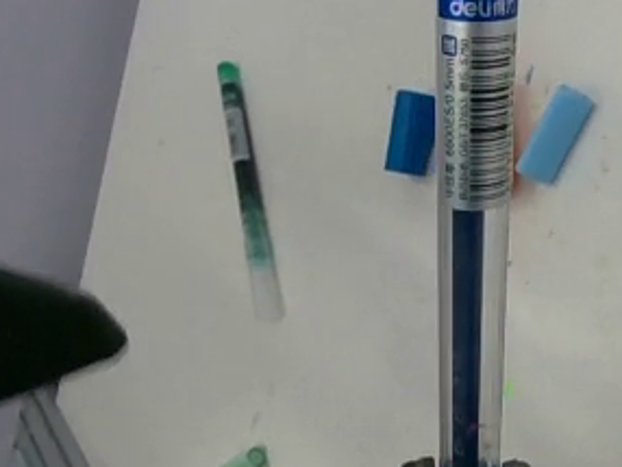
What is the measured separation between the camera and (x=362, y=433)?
0.349 metres

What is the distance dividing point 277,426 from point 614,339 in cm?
20.0

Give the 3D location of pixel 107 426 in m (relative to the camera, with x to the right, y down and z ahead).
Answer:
(-0.130, 0.127, 0.581)

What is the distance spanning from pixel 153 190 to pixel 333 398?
224mm

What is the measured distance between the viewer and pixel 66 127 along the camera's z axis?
63.7cm

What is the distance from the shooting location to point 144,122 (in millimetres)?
563

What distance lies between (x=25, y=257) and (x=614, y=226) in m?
0.504

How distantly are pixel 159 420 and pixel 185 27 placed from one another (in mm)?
226

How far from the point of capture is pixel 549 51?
0.919 ft

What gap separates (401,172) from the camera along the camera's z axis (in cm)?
32.6

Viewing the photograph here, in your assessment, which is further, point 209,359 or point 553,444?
point 209,359

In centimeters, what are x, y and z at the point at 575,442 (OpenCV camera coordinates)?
(8.2, 6.5, 25.4)

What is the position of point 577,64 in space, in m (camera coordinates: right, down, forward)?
(0.085, -0.055, 0.269)

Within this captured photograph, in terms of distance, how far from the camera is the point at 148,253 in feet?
1.782

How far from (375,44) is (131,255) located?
0.855 feet

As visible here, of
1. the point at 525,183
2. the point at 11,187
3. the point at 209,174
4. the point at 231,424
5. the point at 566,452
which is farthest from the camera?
the point at 11,187

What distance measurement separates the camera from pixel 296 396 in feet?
1.287

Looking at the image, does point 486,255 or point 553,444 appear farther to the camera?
point 553,444

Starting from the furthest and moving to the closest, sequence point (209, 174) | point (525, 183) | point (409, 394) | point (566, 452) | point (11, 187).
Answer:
point (11, 187) → point (209, 174) → point (409, 394) → point (525, 183) → point (566, 452)

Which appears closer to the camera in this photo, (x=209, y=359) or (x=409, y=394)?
(x=409, y=394)

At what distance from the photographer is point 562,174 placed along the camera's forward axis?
0.270m

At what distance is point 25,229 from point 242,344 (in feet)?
0.909

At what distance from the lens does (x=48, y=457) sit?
2.145 ft
